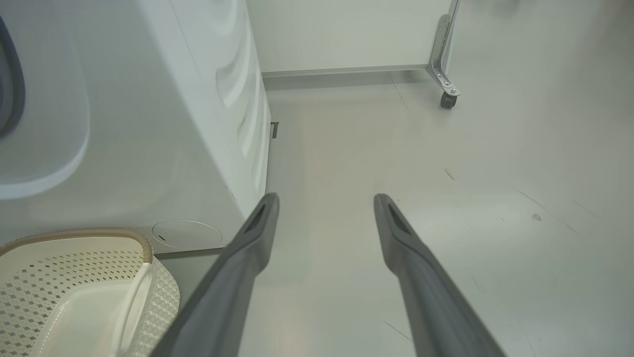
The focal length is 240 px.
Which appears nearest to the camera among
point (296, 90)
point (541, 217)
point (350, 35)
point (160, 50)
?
point (160, 50)

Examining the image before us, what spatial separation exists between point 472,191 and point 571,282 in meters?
0.23

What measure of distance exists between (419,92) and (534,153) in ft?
1.24

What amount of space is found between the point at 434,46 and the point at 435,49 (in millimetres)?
11

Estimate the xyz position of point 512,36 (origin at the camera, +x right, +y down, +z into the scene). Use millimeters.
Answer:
(979, -700, 1180)

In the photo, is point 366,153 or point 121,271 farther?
point 366,153

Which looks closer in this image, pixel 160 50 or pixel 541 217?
pixel 160 50

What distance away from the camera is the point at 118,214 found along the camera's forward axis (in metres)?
0.33

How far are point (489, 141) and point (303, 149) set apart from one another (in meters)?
0.51

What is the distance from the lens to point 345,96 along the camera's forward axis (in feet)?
2.68

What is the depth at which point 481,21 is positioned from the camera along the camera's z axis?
1329 mm

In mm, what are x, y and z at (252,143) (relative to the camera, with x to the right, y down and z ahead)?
(-111, -57, 423)

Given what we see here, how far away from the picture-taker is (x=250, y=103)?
1.404 feet

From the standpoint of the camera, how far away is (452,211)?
52.0cm

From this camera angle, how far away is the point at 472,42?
1.12m

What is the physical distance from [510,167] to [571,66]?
817mm

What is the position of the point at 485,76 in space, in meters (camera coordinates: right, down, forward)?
(0.635, -0.375, 0.904)

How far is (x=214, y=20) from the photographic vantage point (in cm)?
27.1

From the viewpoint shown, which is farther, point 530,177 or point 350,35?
point 350,35

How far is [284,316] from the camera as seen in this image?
0.38m

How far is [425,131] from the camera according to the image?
701 mm

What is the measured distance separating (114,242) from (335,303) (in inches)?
13.62

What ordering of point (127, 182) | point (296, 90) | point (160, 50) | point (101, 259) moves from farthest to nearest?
point (296, 90) → point (101, 259) → point (127, 182) → point (160, 50)
